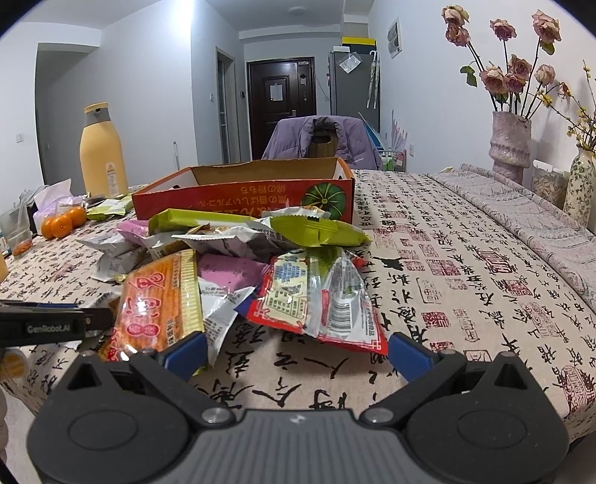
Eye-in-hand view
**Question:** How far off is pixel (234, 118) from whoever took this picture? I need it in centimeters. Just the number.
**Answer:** 371.5

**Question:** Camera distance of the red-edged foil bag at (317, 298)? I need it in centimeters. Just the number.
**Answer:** 18.6

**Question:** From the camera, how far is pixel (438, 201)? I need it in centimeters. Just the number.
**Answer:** 49.8

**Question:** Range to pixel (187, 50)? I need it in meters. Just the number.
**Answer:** 2.032

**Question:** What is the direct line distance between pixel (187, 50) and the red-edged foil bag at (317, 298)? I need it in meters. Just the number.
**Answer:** 3.165

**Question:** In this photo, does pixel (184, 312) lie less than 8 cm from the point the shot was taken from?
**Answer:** No.

